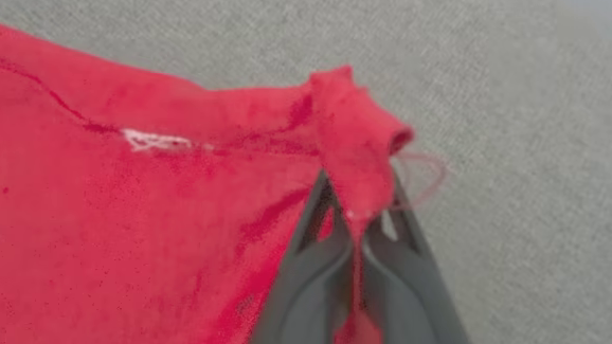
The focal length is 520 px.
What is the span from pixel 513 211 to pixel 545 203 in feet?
0.057

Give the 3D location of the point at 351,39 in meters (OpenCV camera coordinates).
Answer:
(0.021, -0.064, 0.244)

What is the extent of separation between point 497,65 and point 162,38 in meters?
0.162

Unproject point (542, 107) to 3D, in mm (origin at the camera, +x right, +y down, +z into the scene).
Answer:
(117, -32, 246)

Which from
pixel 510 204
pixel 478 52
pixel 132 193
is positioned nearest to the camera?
pixel 132 193

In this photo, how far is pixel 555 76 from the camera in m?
0.256

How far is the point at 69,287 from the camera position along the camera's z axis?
0.626 feet

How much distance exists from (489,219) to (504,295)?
32 millimetres

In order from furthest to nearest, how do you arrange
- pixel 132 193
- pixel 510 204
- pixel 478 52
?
pixel 478 52 → pixel 510 204 → pixel 132 193

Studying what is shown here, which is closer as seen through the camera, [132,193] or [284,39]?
[132,193]

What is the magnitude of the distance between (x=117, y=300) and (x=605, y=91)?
0.250m

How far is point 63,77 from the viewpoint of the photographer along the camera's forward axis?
0.672ft

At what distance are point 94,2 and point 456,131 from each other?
0.572ft

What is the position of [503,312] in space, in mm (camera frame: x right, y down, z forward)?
(80, 57, 205)

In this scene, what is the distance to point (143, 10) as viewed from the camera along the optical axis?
23.7cm

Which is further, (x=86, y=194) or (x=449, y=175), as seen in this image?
(x=449, y=175)

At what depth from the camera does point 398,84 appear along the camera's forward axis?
23.8cm

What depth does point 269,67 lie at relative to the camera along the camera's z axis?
0.233m

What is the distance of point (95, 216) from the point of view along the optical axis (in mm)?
195

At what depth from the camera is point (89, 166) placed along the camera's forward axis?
199 mm

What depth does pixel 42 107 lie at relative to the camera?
7.96 inches
